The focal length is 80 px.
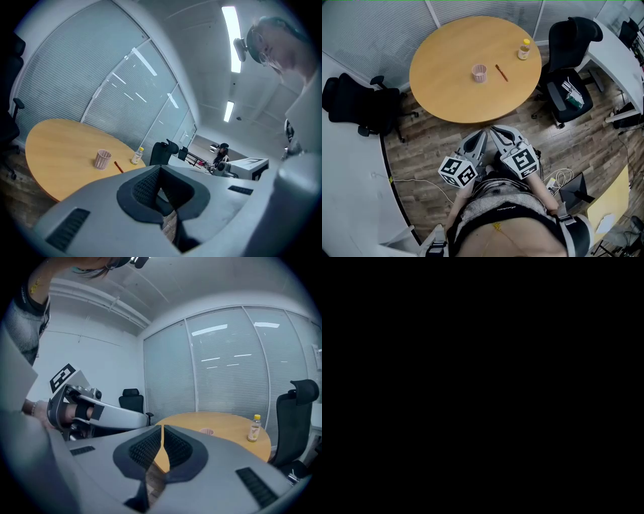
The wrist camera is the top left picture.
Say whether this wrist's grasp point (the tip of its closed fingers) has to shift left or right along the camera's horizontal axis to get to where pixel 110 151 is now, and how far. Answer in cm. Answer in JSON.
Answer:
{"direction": "left", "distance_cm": 46.2}

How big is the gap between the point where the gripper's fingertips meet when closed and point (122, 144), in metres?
0.96

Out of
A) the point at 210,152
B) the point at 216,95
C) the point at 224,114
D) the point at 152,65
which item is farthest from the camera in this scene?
the point at 210,152

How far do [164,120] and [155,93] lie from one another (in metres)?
0.66

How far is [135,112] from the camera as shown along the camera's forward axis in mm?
1215

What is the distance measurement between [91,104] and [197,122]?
12.538 feet

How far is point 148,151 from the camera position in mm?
1773

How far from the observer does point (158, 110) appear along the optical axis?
1.55 m

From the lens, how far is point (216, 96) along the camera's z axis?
248.0cm

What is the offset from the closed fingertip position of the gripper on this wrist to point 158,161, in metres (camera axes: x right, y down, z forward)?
(-0.030, 0.361, 0.815)

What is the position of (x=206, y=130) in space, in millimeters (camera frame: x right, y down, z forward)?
(2513, 66, 3832)

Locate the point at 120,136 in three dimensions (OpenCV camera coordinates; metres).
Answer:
(-0.663, 0.128, 1.173)

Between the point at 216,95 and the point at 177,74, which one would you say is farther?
the point at 216,95

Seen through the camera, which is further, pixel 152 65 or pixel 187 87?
pixel 187 87

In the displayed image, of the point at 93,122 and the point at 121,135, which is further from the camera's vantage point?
the point at 121,135

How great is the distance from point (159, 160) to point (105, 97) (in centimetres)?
109.0

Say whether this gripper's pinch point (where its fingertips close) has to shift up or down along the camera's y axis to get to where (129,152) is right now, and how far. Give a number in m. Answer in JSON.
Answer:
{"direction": "down", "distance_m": 0.222}

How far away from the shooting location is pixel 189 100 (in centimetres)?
223.4

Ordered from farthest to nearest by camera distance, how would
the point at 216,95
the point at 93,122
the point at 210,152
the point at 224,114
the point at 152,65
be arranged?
1. the point at 210,152
2. the point at 224,114
3. the point at 216,95
4. the point at 152,65
5. the point at 93,122

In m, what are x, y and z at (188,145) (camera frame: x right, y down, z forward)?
(1.482, 0.867, 3.853)

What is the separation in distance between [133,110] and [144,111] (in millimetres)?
216

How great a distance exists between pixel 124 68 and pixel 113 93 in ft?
1.28

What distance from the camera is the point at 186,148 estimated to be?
9.089ft

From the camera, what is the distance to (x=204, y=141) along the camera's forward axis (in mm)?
4297

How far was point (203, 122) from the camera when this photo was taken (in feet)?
13.14

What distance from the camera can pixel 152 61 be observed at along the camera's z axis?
40.78 inches

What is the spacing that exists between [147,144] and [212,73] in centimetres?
281.5
